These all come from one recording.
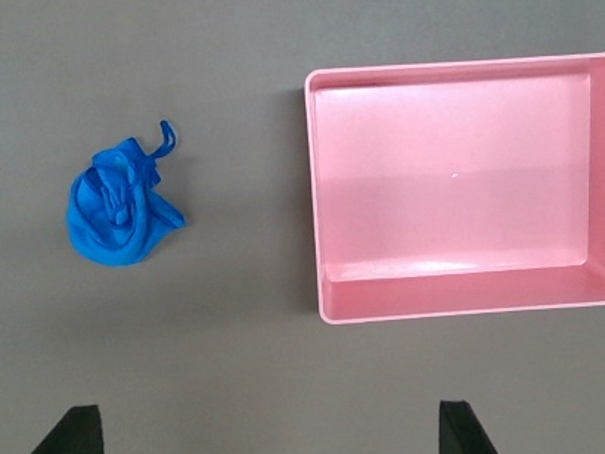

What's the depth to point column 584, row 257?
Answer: 64 cm
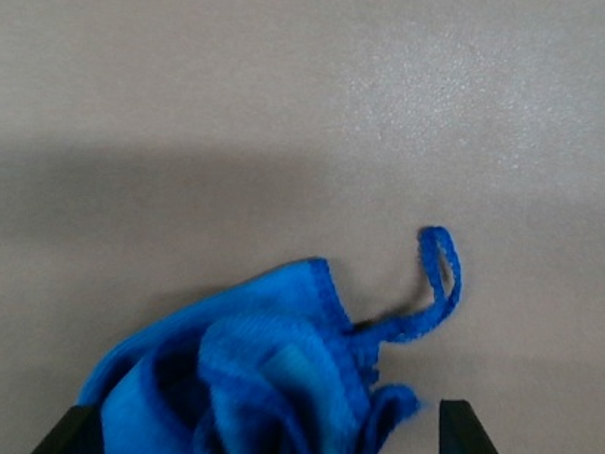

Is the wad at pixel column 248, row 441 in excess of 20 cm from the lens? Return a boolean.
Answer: false
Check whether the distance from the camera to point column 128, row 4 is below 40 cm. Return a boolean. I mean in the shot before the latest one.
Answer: false
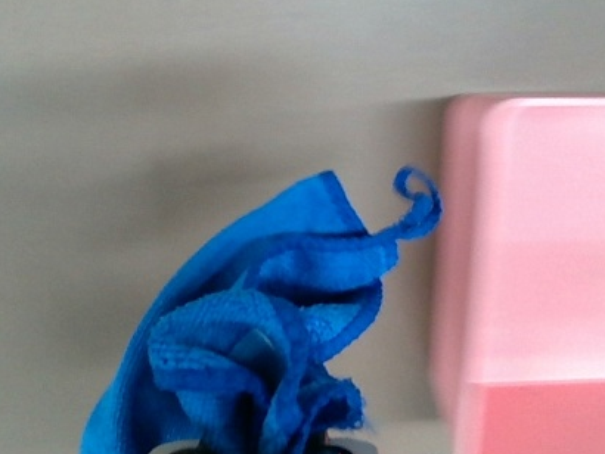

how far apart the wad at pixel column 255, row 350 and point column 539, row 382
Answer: 35 cm
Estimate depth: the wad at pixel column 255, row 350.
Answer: 15 cm
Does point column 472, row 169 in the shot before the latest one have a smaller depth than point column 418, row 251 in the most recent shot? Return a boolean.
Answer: true
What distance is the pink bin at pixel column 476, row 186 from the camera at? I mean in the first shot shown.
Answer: 62 cm
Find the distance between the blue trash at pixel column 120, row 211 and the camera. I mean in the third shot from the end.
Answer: 57 cm
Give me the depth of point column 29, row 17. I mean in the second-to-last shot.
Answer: 17 cm
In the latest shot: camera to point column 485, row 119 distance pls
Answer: 28 cm
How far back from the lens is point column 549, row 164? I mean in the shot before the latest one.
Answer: 18 cm
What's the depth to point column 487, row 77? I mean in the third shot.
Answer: 35 cm
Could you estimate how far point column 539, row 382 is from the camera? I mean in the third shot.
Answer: 44 cm
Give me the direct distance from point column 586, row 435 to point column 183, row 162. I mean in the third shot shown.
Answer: 33 cm
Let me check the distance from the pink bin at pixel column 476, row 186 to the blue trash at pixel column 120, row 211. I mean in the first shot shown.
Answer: 38 cm
